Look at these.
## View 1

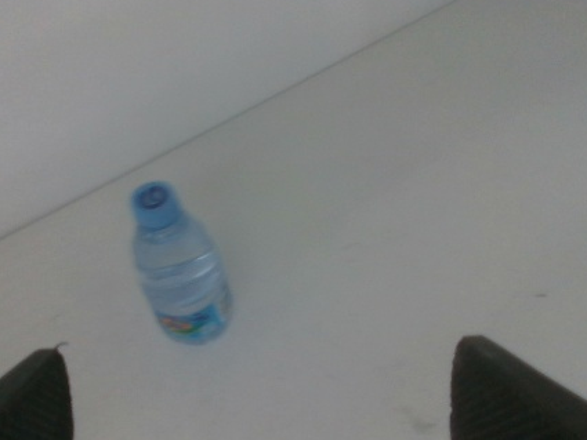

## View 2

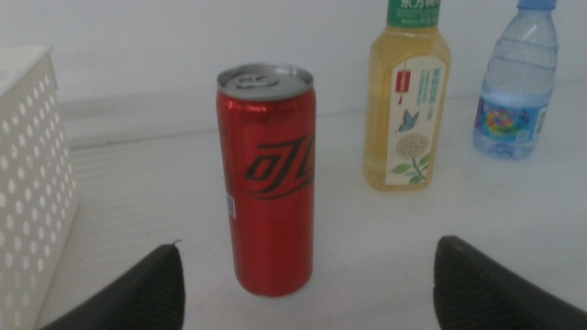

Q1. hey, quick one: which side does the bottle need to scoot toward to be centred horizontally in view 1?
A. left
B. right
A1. B. right

